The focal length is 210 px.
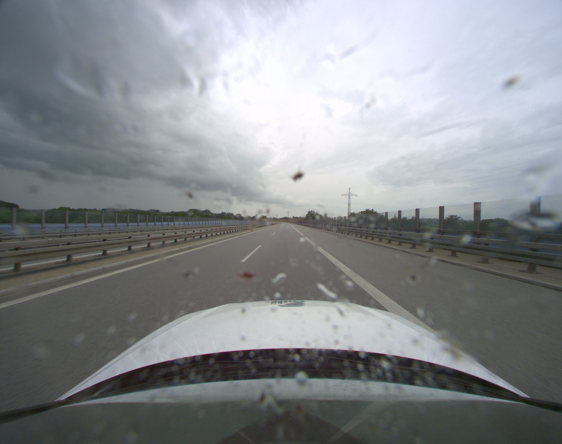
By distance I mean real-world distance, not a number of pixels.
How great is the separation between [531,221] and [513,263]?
1.45 metres

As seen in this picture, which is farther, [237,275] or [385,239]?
[385,239]

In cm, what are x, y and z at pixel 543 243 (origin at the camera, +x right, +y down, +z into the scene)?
(803, 70, 654)

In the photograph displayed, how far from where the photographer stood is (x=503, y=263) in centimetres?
692

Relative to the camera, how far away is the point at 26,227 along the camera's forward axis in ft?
58.5

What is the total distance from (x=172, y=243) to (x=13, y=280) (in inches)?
326

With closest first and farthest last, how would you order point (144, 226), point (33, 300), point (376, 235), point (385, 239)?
point (33, 300) < point (376, 235) < point (385, 239) < point (144, 226)

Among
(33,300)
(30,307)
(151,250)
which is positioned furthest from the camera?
(151,250)

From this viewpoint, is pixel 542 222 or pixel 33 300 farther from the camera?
pixel 542 222

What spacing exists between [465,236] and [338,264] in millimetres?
6457

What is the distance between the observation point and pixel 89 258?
7924 millimetres

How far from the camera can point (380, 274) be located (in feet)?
19.9

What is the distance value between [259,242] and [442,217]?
11.3 m

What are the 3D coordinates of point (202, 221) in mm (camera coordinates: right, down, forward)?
(-21553, 265, 54997)

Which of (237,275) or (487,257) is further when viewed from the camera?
(487,257)

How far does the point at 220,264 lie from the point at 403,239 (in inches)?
386

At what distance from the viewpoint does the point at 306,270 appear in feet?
21.5

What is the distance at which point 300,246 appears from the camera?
42.8ft

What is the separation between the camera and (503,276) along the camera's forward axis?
5.61m

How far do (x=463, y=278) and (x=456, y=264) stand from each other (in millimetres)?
2072

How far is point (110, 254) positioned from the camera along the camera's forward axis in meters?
8.76

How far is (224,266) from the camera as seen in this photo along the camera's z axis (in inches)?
287

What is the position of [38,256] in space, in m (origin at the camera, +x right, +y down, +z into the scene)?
(-6.87, 0.98, 5.86)
